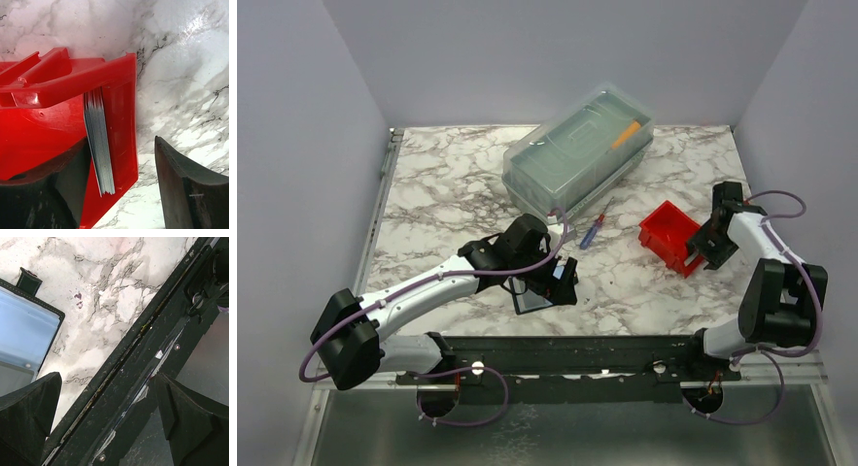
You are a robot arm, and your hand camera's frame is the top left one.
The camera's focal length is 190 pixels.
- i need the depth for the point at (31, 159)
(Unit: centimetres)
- about 20 cm
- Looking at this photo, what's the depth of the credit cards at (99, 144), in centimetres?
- about 13 cm
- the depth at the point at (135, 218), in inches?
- about 11 in
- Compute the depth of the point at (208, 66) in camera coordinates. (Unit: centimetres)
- about 15 cm
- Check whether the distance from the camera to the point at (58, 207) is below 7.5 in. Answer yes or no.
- yes
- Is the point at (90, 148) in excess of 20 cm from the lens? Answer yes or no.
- no
